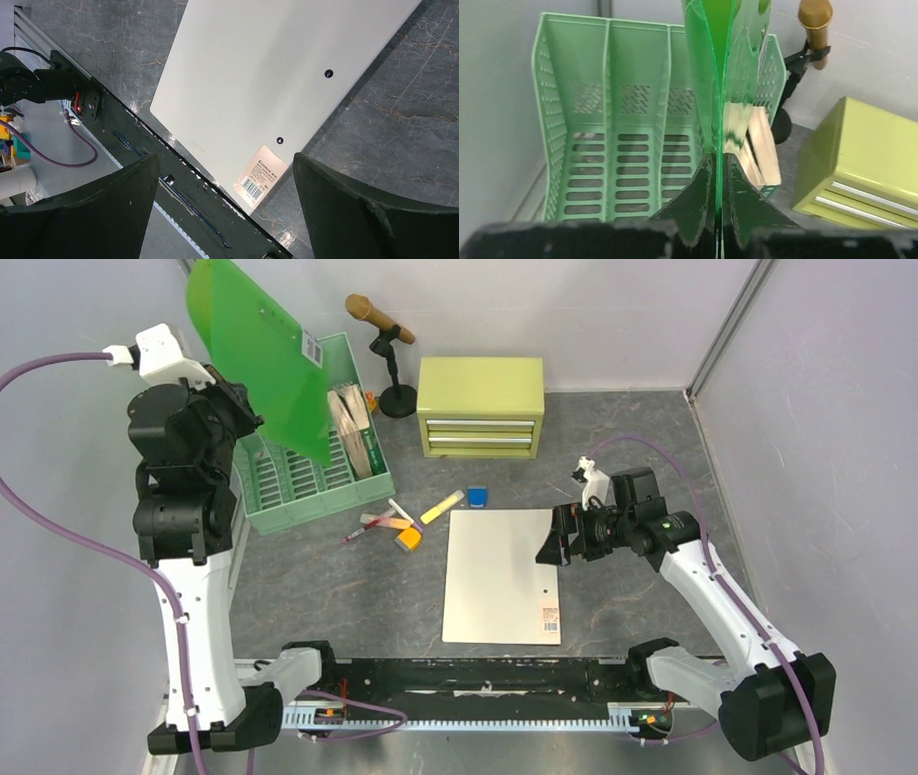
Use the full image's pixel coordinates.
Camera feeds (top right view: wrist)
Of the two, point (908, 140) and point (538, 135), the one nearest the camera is point (908, 140).
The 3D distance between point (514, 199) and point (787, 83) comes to 526 mm.
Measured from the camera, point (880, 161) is 519 mm away.
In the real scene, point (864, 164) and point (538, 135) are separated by 553 mm, point to point.
